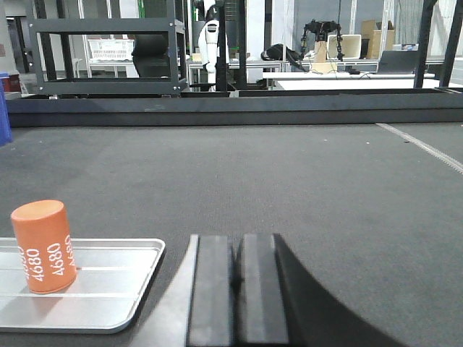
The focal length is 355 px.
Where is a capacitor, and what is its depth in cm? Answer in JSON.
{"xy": [43, 245], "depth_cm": 33.7}
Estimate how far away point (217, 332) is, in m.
0.07
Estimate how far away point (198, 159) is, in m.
0.74
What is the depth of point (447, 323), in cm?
30.3
